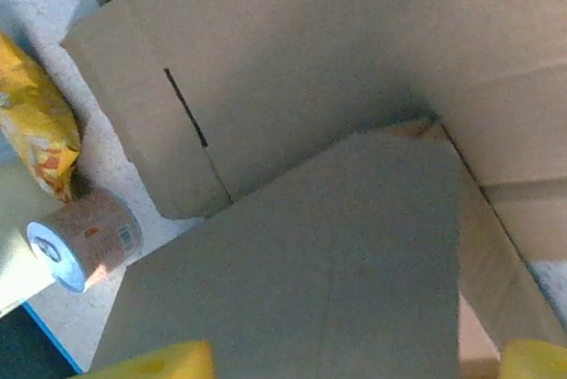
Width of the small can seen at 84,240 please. Approx. 0.09m.
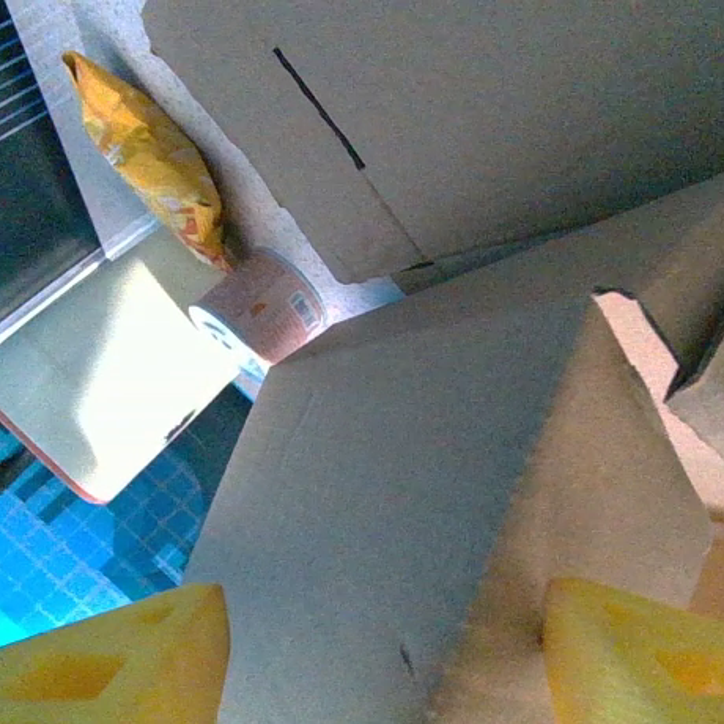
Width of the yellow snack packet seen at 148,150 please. Approx. 0.04m.
